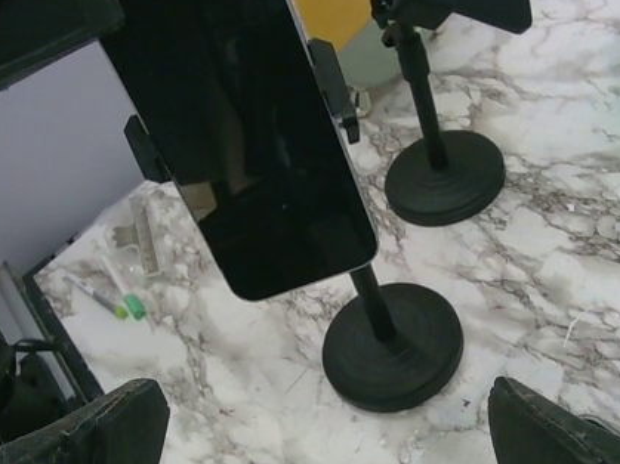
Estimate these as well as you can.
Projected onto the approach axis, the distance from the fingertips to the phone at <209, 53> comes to 129 millimeters.
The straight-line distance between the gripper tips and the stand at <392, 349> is 295 millimeters.
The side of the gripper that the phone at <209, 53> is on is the left.
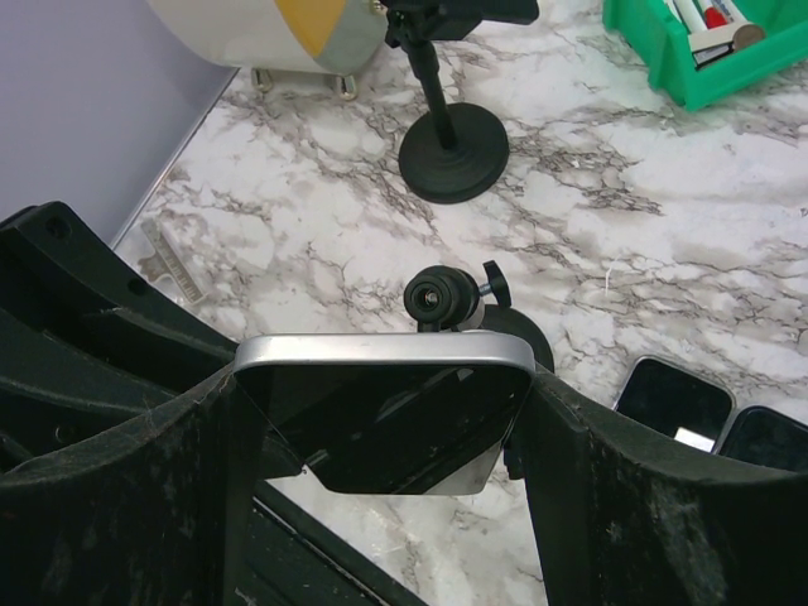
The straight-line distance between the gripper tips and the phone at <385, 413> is 16 millimeters.
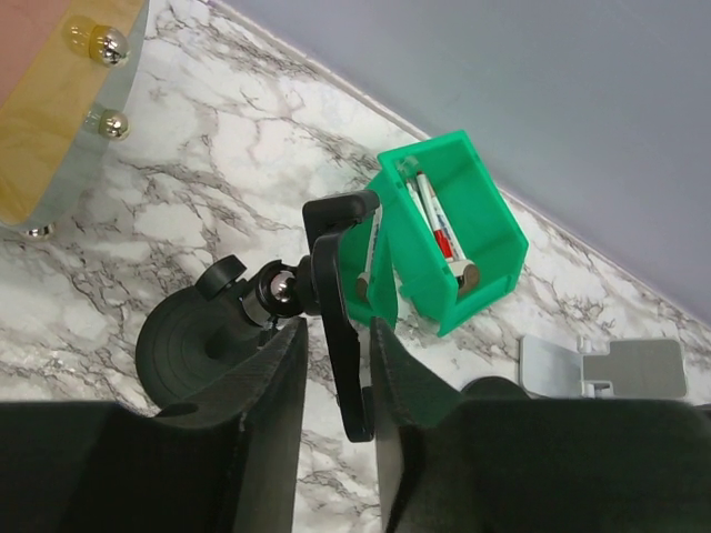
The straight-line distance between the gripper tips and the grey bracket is 426 millimeters.
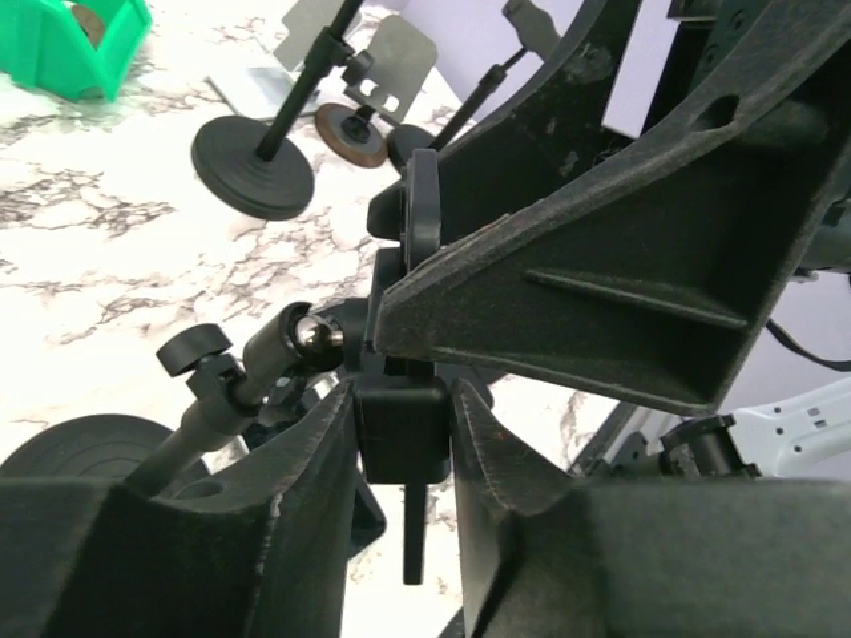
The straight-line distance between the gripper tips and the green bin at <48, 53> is 400 millimeters.
